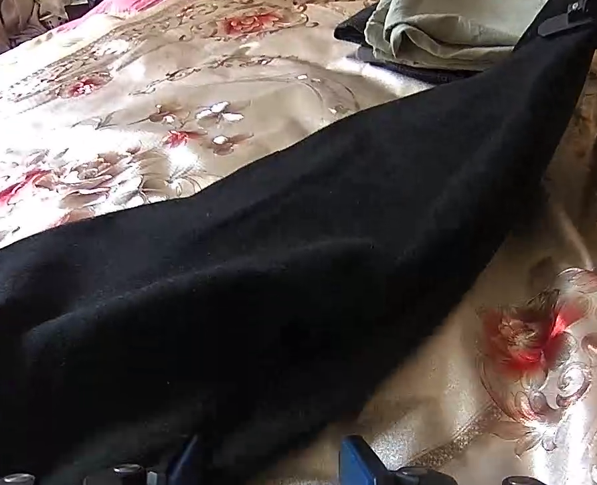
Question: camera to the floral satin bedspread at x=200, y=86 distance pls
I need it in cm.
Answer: around 51.4 cm

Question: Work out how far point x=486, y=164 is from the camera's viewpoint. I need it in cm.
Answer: around 23.1 cm

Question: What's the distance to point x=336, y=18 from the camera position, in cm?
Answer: around 66.9 cm

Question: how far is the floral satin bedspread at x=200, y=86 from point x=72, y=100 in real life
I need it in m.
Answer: around 0.193 m

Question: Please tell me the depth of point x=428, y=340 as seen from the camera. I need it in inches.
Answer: around 7.9 in

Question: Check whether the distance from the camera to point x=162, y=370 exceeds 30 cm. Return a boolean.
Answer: false

